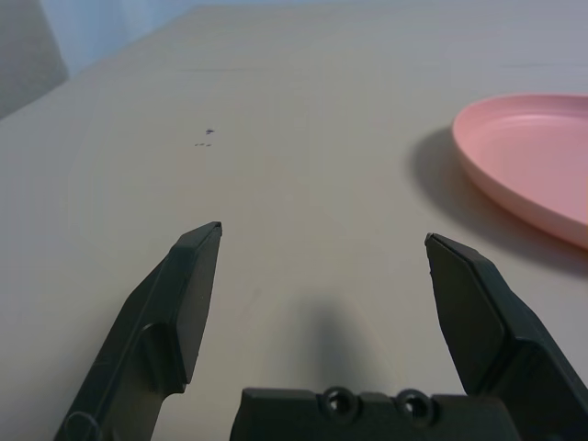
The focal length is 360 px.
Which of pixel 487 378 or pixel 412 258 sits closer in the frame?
pixel 487 378

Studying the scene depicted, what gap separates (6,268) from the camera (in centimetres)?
20.5

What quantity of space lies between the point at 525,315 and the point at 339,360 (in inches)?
3.15

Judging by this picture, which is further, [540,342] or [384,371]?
[384,371]

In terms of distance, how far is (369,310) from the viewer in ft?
0.54

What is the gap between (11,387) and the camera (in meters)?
0.15

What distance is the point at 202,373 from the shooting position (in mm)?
147

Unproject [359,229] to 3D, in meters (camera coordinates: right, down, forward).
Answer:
(0.038, 0.003, 0.208)

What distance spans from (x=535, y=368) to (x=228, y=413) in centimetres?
10.4

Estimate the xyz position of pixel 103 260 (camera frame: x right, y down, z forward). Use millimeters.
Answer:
(-109, 21, 205)

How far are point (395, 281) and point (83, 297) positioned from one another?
0.521 ft

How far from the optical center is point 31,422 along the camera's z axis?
13.8cm

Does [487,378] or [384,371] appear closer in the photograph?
[487,378]

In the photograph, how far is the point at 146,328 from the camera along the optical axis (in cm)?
7.6

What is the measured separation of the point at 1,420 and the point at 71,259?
0.09 metres

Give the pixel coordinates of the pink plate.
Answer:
(533, 165)

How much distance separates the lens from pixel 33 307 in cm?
18.4

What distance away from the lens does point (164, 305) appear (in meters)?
0.08
